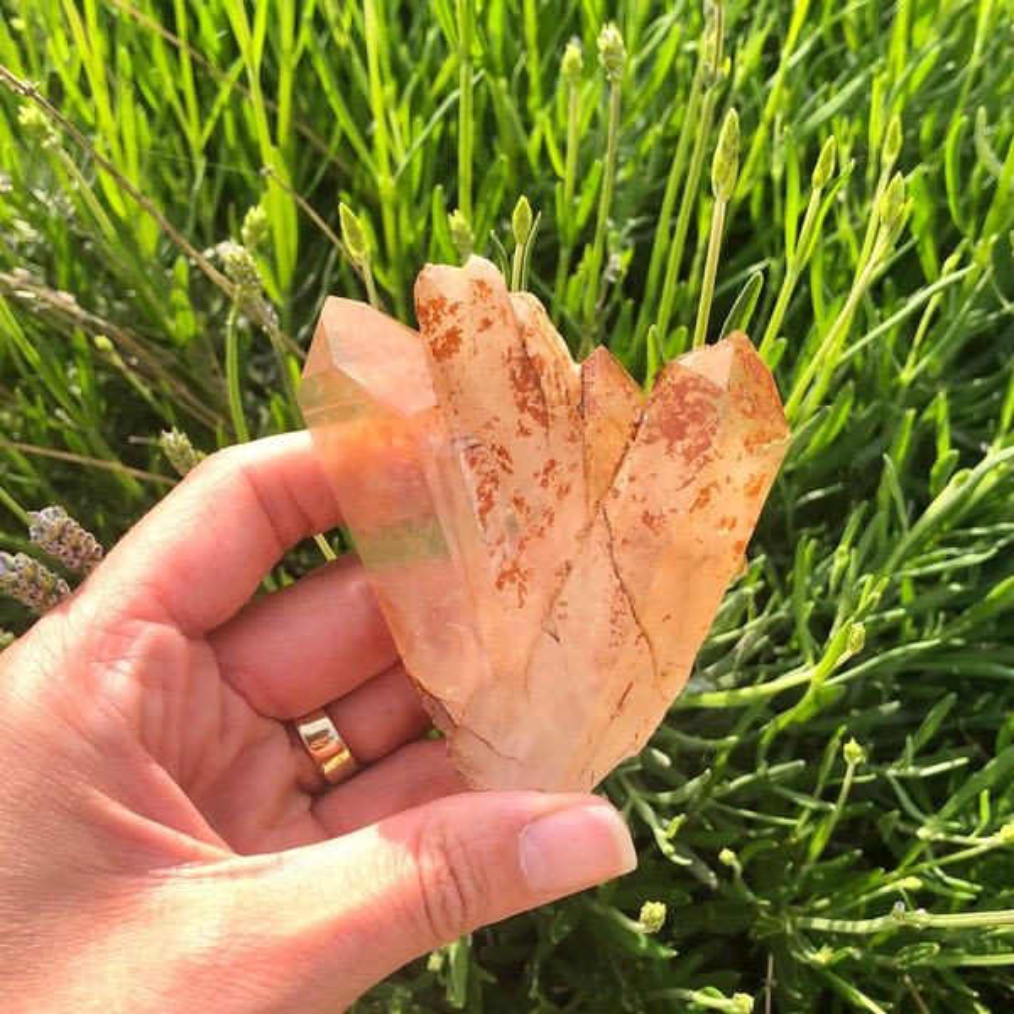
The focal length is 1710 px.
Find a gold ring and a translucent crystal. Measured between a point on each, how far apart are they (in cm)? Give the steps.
Gold ring: pixel (327, 746), depth ~ 36.2 cm
Translucent crystal: pixel (539, 517), depth ~ 31.3 cm
Gap in the image plane ~ 6.6 cm
Depth gap = 36.2 - 31.3 = 4.9 cm
Distance = sqrt(gap in the image plane**2 + depth gap**2) = sqrt(6.6**2 + 4.9**2) = 8.2 cm
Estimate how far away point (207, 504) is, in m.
0.337
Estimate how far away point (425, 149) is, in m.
0.407
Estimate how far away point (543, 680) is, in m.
0.317
